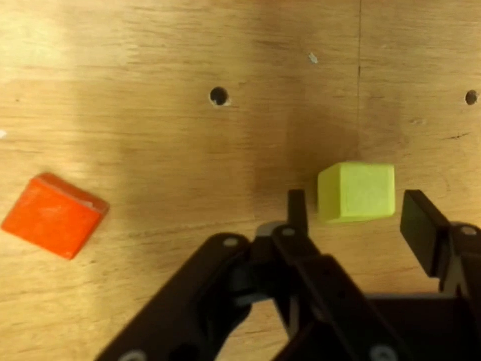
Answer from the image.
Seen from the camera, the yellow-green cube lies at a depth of 188 mm.
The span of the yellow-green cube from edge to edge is 31 mm.
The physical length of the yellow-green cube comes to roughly 43 mm.
